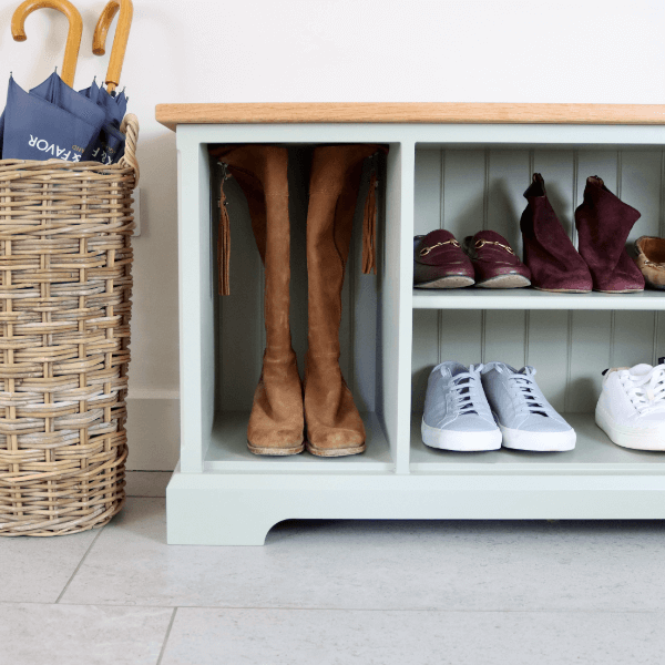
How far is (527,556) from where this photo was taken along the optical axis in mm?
1025

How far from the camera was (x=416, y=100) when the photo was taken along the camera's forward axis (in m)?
1.34

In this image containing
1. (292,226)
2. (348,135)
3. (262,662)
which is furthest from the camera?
(292,226)

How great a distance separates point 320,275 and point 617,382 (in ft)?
1.79

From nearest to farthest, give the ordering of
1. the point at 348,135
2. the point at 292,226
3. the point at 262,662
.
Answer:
the point at 262,662, the point at 348,135, the point at 292,226

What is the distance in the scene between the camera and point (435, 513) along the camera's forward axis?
106 cm

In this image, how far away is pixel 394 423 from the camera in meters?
1.09

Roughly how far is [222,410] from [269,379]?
10.3 inches

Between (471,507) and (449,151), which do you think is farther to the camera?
(449,151)

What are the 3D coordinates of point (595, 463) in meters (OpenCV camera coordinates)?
(0.41, 0.20, 1.10)

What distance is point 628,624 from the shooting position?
0.84 metres

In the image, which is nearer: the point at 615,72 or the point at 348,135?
the point at 348,135

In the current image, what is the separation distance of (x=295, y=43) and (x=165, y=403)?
743 mm

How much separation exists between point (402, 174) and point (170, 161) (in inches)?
22.2

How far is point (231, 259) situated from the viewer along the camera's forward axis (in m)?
1.36

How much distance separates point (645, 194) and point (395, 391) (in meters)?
0.70

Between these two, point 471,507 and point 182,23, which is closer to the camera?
point 471,507

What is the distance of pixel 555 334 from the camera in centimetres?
142

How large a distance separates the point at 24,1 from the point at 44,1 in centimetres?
4

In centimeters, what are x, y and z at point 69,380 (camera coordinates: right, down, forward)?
(-38, 7, 102)

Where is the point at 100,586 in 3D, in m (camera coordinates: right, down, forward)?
(-0.30, 0.33, 0.93)

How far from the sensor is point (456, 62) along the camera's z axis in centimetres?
135

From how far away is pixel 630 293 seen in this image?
1.18 metres
